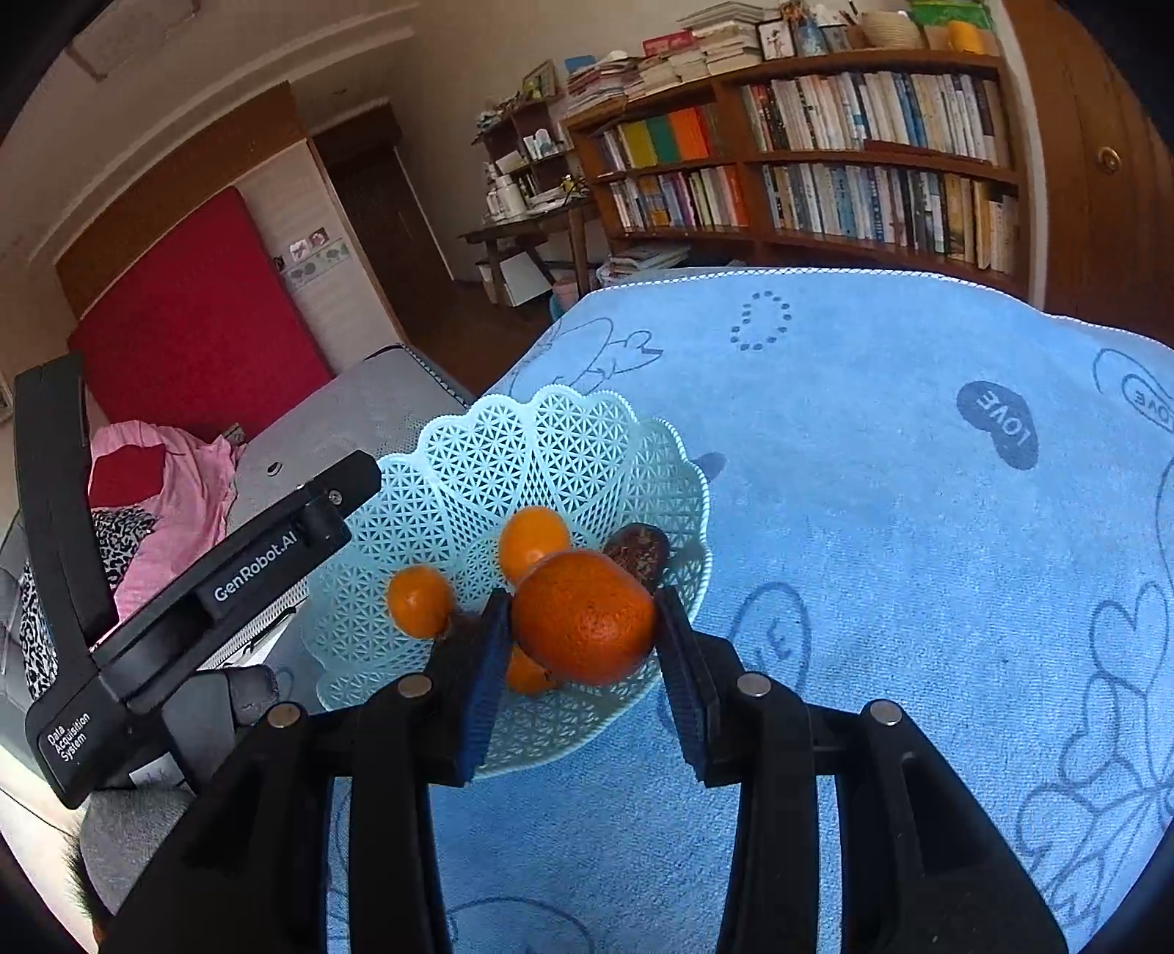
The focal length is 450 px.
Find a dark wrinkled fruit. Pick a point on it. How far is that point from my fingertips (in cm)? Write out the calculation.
Where the fingertips would meet: pixel (587, 608), depth ≈ 12.9 cm
Dark wrinkled fruit: pixel (637, 548), depth ≈ 19.6 cm
Ahead = object depth − fingertip depth = 19.6 − 12.9 = 6.7 cm
Right of the fingertips ≈ 2.3 cm
Down from the fingertips ≈ -0.8 cm
Straight-line distance = √(ahead² + right² + down²) = √(6.7² + 2.3² + (-0.8)²) = 7.1 cm
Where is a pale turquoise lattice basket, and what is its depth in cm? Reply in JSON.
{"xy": [569, 452], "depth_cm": 27.3}
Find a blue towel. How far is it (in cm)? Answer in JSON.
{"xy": [935, 468], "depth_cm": 19.9}
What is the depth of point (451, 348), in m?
2.983
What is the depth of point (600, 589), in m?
0.109
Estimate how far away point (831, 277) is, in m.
0.331
